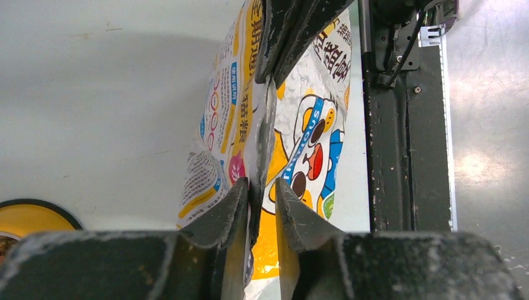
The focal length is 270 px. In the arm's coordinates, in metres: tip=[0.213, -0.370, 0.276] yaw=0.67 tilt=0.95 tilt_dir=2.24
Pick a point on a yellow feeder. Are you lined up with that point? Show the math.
Yellow feeder: at (30, 215)
Spot straight below the gripper: (264, 173)
Offset right in the image ≈ -0.342 m
Offset up in the image ≈ -0.060 m
Image right, in the arm's axes = (cos(yaw), sin(yaw)) = (cos(0.67), sin(0.67)) = (0.784, 0.621)
Image up, in the arm's axes = (-sin(yaw), cos(yaw)) = (-0.621, 0.784)
Move = offset right × image right + offset up × image up = -0.342 × (0.784, 0.621) + (-0.060) × (-0.621, 0.784) = (-0.231, -0.259) m
Target = tip + move = (0.213, -0.370) + (-0.231, -0.259) = (-0.018, -0.629) m
Distance to move = √((-0.231)² + (-0.259)²) = 0.347 m
Lined up (within 0.02 m)? 0.347 ≥ 0.02, so no
